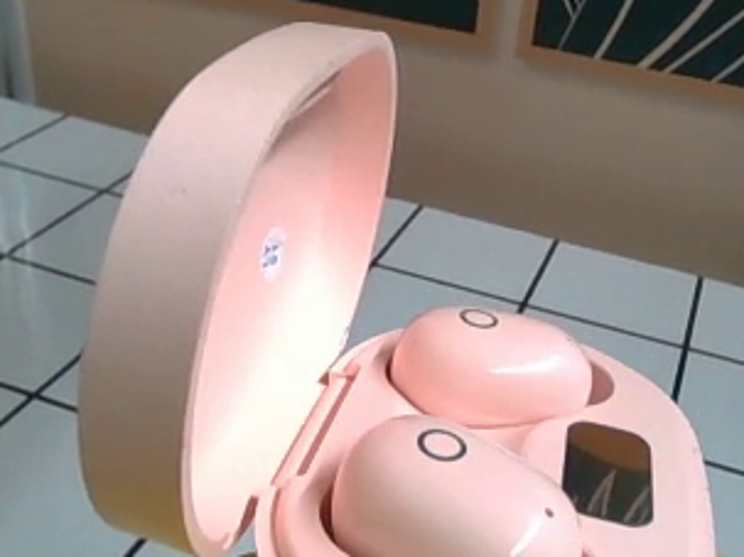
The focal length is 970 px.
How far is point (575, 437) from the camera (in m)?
0.096
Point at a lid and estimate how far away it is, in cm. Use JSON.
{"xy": [197, 214], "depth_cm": 6.2}
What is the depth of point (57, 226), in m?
0.618
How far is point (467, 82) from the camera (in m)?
0.715
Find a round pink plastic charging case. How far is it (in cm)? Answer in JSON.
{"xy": [227, 398], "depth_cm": 8.8}
